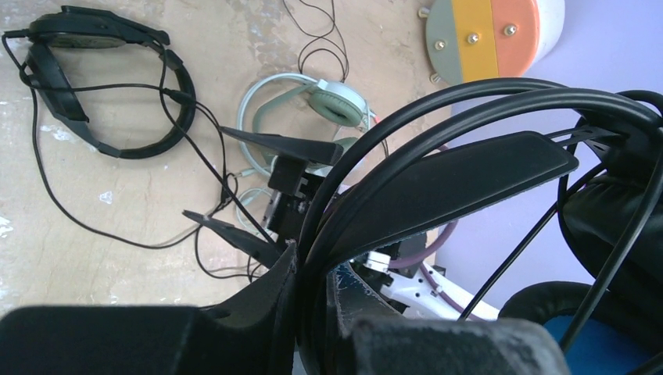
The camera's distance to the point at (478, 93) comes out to 4.6 inches.
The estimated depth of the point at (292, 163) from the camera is 14.3 inches.
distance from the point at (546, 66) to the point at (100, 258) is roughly 37.7 inches
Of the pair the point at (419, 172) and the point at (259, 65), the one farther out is the point at (259, 65).
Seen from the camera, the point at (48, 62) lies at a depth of 14.7 inches.
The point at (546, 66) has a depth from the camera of 30.6 inches.
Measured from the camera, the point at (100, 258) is 17.9 inches away.
